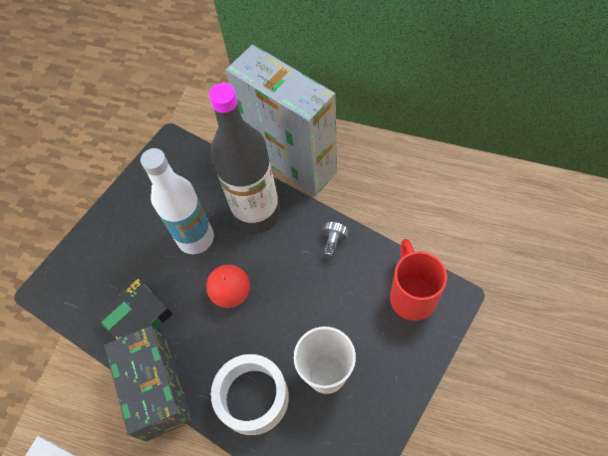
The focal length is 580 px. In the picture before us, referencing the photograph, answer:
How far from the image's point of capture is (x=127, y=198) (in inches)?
38.55

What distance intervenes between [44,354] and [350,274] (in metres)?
1.241

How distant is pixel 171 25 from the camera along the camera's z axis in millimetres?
2310

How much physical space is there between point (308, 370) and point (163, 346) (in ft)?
0.674

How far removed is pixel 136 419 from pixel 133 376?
0.181ft

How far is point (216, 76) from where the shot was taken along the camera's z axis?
2.182 metres

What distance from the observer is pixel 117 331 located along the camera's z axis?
0.847m

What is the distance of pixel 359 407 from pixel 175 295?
322mm

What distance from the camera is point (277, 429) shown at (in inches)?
31.55

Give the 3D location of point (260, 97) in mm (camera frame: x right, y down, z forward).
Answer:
(-60, -183, 815)

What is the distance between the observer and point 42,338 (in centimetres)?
177.5

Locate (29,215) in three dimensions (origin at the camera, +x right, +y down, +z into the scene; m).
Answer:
(-0.917, -0.042, 1.967)

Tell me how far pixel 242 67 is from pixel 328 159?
0.194 m

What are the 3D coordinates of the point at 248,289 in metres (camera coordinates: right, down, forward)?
(-0.081, 0.090, 0.861)

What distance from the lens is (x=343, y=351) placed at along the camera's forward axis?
2.589ft

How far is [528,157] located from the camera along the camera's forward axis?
4.104ft

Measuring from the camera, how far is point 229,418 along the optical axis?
0.765 meters
